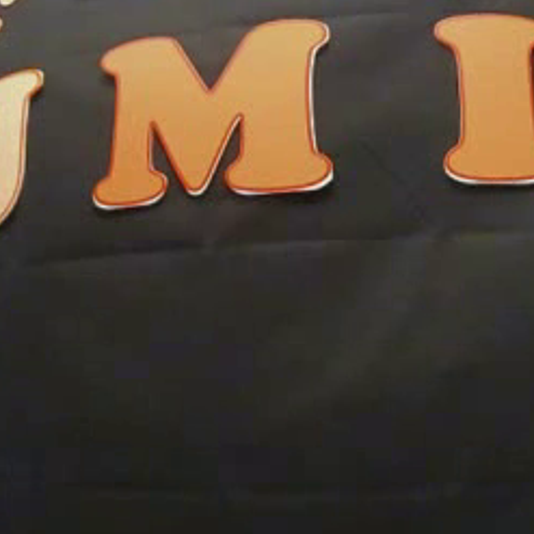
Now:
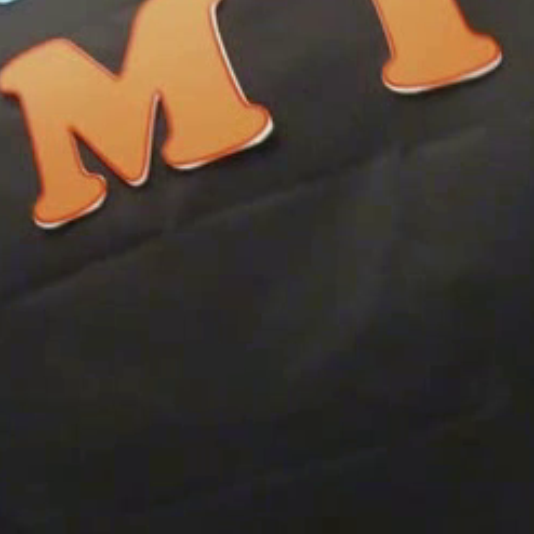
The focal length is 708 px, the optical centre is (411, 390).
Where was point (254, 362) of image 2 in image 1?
[241, 386]
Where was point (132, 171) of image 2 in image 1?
[194, 181]
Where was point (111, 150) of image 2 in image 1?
[181, 155]
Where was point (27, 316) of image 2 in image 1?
[55, 281]
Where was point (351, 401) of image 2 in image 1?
[316, 445]
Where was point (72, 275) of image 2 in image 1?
[108, 257]
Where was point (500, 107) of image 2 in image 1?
out of view
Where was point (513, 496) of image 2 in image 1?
out of view
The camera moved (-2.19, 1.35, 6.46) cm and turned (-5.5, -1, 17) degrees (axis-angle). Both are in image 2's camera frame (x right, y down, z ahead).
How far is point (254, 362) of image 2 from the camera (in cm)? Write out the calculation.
Match in image 1: (241, 386)
Lens distortion: too large to triangulate
Depth ≈ 99.8 cm
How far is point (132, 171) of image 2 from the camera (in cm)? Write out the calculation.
Match in image 1: (194, 181)
Lens distortion: too large to triangulate
Depth ≈ 95.1 cm
